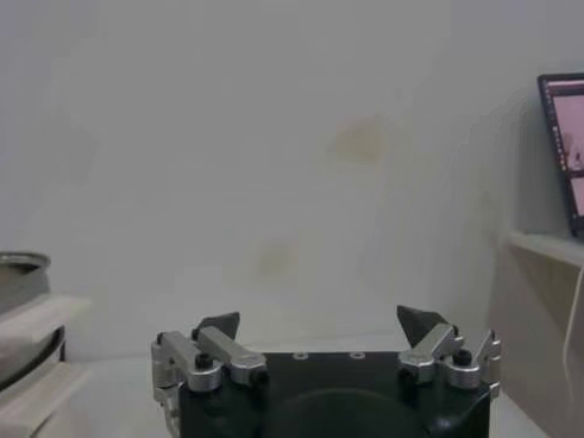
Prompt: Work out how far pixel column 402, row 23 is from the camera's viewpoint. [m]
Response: 0.618 meters

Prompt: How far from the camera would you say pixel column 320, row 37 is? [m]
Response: 0.612 meters

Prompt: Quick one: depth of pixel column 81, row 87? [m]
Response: 0.598 meters

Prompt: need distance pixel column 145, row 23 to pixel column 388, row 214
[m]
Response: 0.479 meters

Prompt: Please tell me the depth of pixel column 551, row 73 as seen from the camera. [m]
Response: 0.645 meters

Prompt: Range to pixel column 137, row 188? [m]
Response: 0.620 meters

